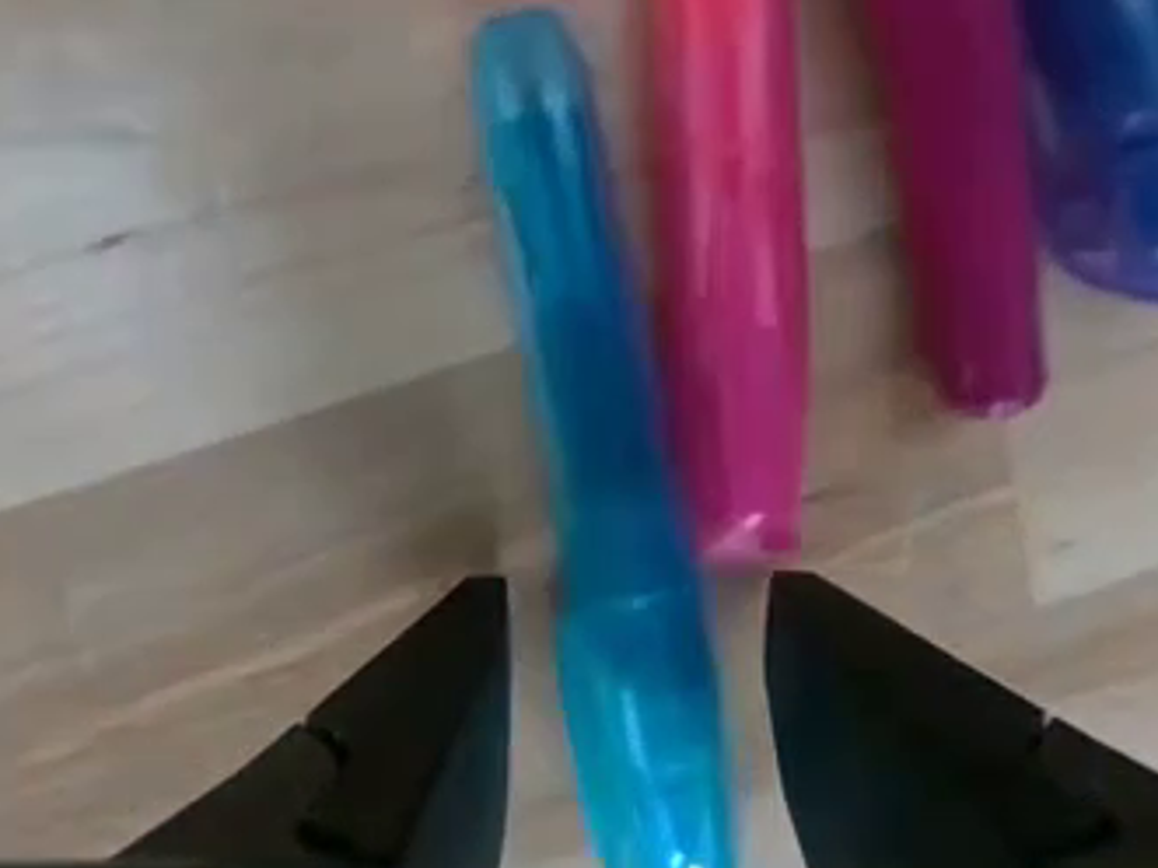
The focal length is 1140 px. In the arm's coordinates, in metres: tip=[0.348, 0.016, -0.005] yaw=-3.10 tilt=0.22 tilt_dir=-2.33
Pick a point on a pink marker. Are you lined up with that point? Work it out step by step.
Pink marker: pixel (722, 180)
Going straight down, the gripper lands at: (649, 618)
Error right in the image ~ 0.005 m
Error up in the image ~ 0.041 m
Image right, in the arm's axes = (cos(yaw), sin(yaw)) = (cos(-3.10), sin(-3.10)) = (-0.999, -0.042)
Image up, in the arm's axes = (-sin(yaw), cos(yaw)) = (0.042, -0.999)
Move = error right * image right + error up * image up = 0.005 * (-0.999, -0.042) + 0.041 * (0.042, -0.999) = (-0.003, -0.041) m
Goal = tip + move = (0.348, 0.016) + (-0.003, -0.041) = (0.345, -0.025) m
Distance to move = sqrt((-0.003)**2 + (-0.041)**2) = 0.041 m
Lined up (within 0.02 m)? 0.041 >= 0.02, so no
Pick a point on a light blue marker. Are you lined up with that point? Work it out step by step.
Light blue marker: pixel (599, 635)
Going straight down, the gripper lands at: (649, 618)
Error right in the image ~ -0.006 m
Error up in the image ~ 0.000 m
Image right, in the arm's axes = (cos(yaw), sin(yaw)) = (cos(-3.10), sin(-3.10)) = (-0.999, -0.042)
Image up, in the arm's axes = (-sin(yaw), cos(yaw)) = (0.042, -0.999)
Move = error right * image right + error up * image up = -0.006 * (-0.999, -0.042) + 0.000 * (0.042, -0.999) = (0.006, 0.000) m
Goal = tip + move = (0.348, 0.016) + (0.006, 0.000) = (0.354, 0.016) m
Distance to move = sqrt(0.006**2 + 0.000**2) = 0.006 m
Lined up (within 0.02 m)? 0.006 < 0.02, so yes
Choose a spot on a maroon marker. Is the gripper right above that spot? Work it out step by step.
Maroon marker: pixel (942, 110)
Going straight down, the gripper lands at: (649, 618)
Error right in the image ~ 0.024 m
Error up in the image ~ 0.047 m
Image right, in the arm's axes = (cos(yaw), sin(yaw)) = (cos(-3.10), sin(-3.10)) = (-0.999, -0.042)
Image up, in the arm's axes = (-sin(yaw), cos(yaw)) = (0.042, -0.999)
Move = error right * image right + error up * image up = 0.024 * (-0.999, -0.042) + 0.047 * (0.042, -0.999) = (-0.022, -0.048) m
Goal = tip + move = (0.348, 0.016) + (-0.022, -0.048) = (0.326, -0.032) m
Distance to move = sqrt((-0.022)**2 + (-0.048)**2) = 0.053 m
Lined up (within 0.02 m)? 0.053 >= 0.02, so no
